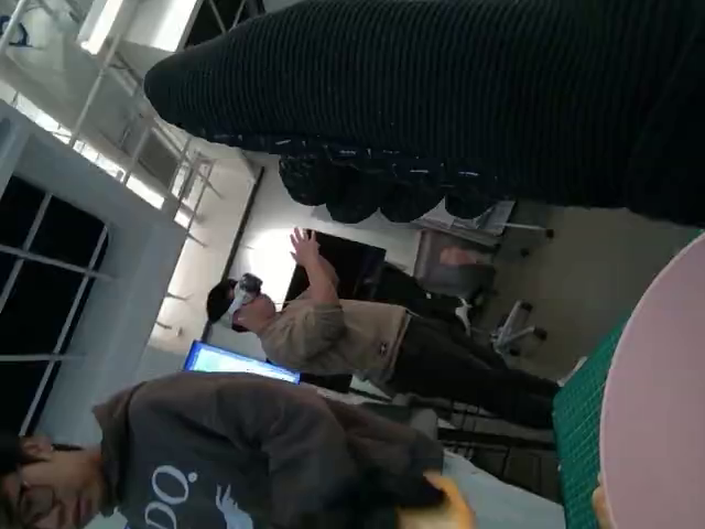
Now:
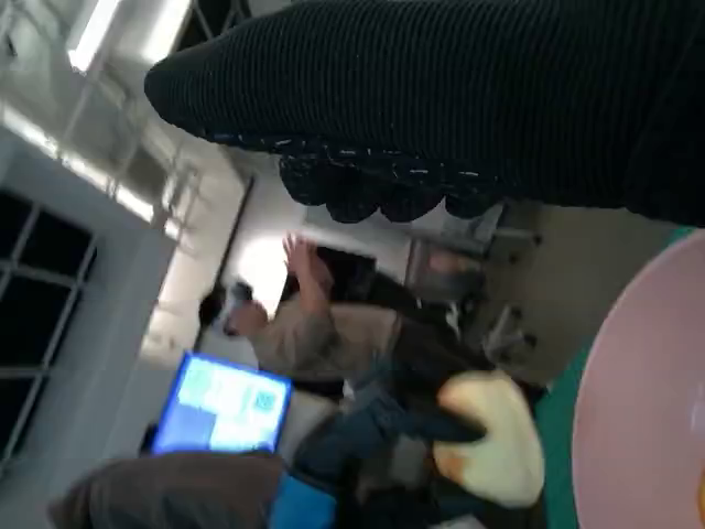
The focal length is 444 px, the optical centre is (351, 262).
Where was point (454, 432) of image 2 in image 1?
moved
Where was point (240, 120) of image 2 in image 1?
on the gripper
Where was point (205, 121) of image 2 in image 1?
on the gripper
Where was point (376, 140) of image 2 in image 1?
on the gripper
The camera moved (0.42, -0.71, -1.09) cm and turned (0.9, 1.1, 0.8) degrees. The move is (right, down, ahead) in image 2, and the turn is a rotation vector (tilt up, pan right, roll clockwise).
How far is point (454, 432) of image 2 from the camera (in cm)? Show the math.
Same point in image 1: it moved, so can't triangulate
Estimated depth ~ 25.4 cm
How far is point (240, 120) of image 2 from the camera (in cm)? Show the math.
Same point in image 1: it moves with the camera, so can't triangulate
Estimated depth ~ 8.2 cm
